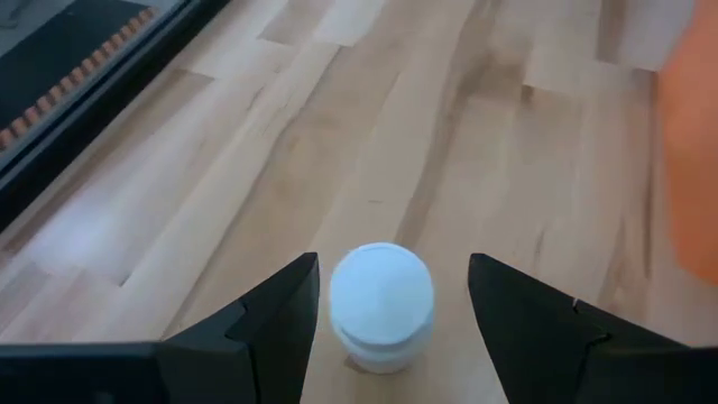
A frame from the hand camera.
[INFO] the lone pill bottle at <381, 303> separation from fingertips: 0.8 in
